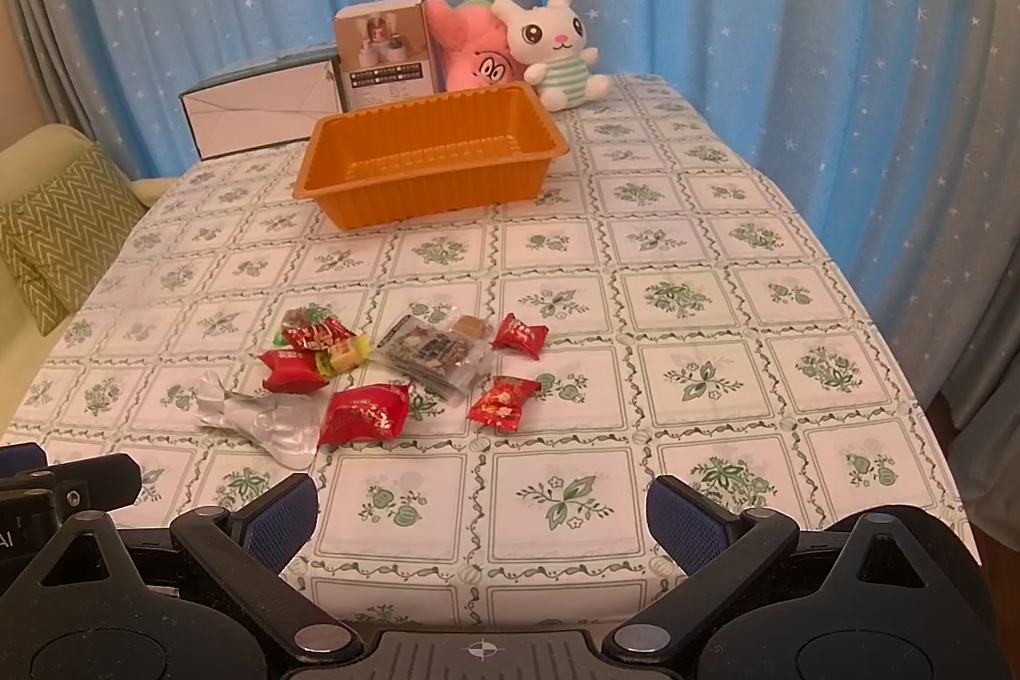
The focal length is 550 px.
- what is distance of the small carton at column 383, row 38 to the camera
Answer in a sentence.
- The range from the camera to the small carton at column 383, row 38 is 0.690m.
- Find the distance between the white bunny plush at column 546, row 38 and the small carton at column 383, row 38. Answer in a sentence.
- The actual distance between the white bunny plush at column 546, row 38 and the small carton at column 383, row 38 is close to 0.233m.
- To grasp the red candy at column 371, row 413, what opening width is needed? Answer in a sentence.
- For the red candy at column 371, row 413, the width is 0.034m.
